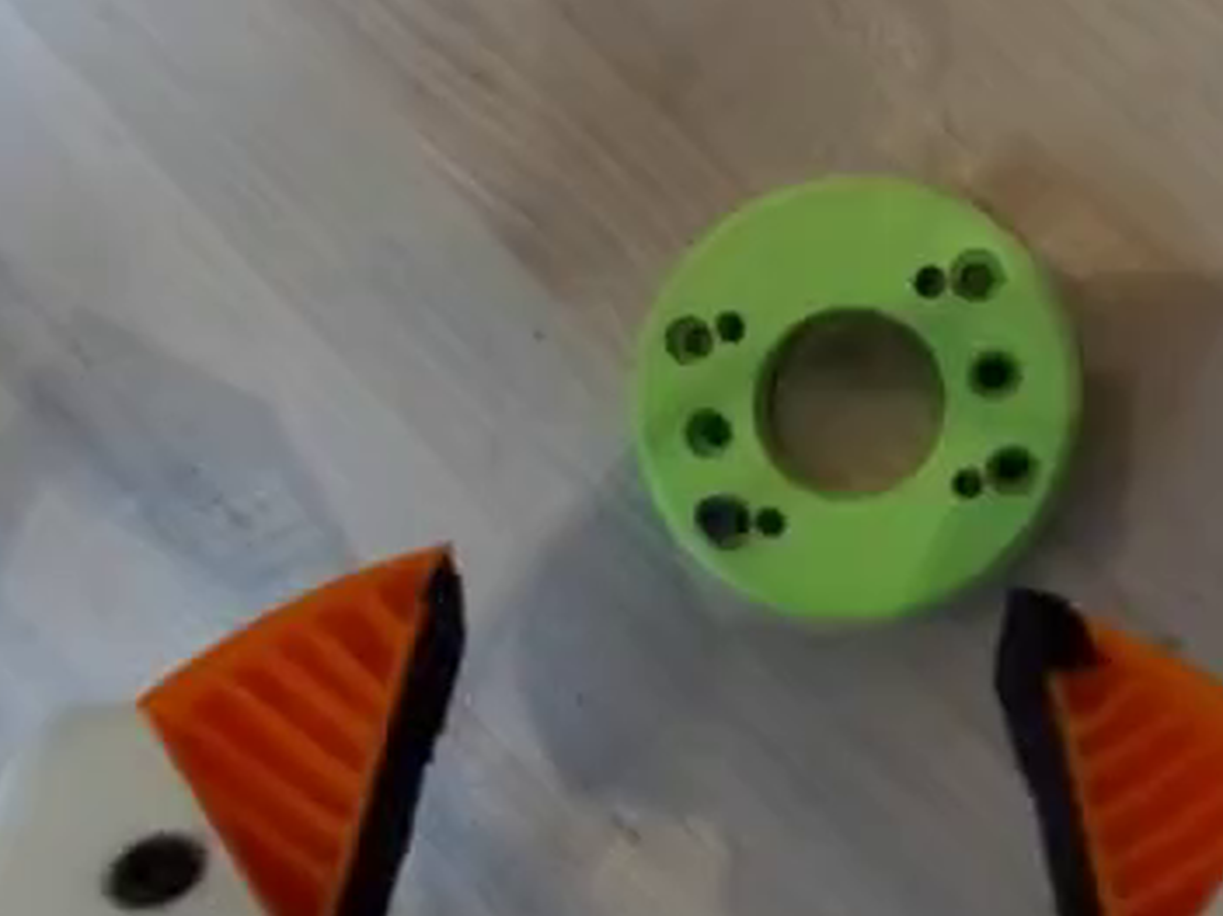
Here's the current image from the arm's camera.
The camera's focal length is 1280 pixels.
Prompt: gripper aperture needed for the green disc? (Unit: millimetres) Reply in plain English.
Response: About 87 mm.

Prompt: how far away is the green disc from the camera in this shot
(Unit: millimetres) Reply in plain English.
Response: That's 247 mm.

